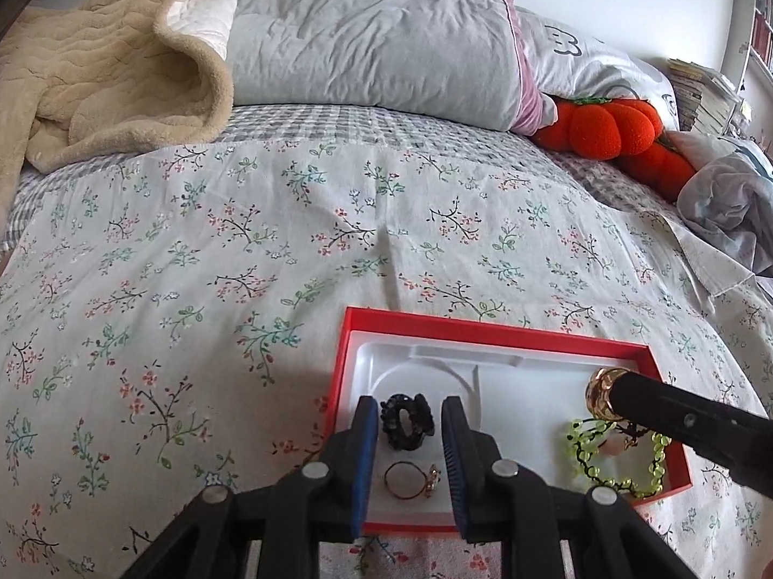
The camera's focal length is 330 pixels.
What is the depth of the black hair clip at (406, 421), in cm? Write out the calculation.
Actual size ≈ 2.3 cm
Endpoints: (402, 394), (412, 450)
Size in pixels = √((412 - 402)² + (450 - 394)²) = 57 px
Depth = focal length · actual size / size in pixels = 330 · 2.3 / 57 = 13.3 cm
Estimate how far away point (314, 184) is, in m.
0.29
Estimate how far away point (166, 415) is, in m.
0.15
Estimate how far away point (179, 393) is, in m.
0.16
